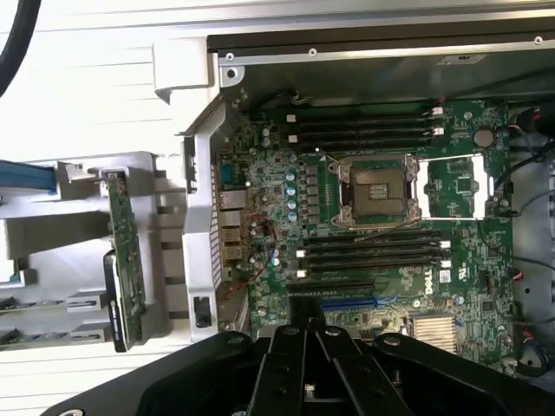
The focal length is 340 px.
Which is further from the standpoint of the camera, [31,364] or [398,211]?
[31,364]

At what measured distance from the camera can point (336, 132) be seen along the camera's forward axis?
35.5 cm

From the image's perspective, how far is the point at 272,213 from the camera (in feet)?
1.187

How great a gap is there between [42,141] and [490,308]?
0.524 metres

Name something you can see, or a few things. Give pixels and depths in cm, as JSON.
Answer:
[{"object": "motherboard", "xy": [381, 251], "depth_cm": 36.2}]

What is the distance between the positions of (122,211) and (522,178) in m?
0.419

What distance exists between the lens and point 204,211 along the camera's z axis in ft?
0.723

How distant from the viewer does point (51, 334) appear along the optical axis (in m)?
0.368

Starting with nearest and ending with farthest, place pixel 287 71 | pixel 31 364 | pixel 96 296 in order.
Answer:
pixel 287 71, pixel 96 296, pixel 31 364

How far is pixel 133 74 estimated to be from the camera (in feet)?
1.221

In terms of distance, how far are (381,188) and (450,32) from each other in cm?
17.7

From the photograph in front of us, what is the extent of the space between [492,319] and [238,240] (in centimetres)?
28.9

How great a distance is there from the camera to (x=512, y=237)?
366 mm

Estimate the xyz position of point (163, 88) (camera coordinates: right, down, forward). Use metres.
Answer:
(-0.070, -0.075, 0.207)

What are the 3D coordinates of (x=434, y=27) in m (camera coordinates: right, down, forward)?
(0.095, -0.111, 0.203)

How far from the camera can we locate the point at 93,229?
1.168 feet

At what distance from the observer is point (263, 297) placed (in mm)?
366

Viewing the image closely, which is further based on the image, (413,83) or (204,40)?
(413,83)
